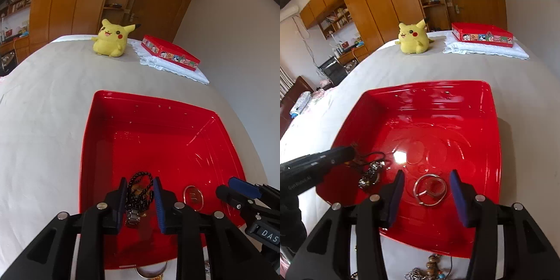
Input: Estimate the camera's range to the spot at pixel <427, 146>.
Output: 22.0 cm
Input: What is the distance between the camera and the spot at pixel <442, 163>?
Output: 19.7 cm
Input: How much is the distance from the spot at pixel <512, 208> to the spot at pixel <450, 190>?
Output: 11.6 cm
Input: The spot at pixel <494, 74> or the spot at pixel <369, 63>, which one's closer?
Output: the spot at pixel <494, 74>
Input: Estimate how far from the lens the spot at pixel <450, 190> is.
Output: 17.2 cm
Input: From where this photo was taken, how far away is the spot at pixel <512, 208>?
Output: 5.9 cm
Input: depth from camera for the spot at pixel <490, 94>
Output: 15.7 cm
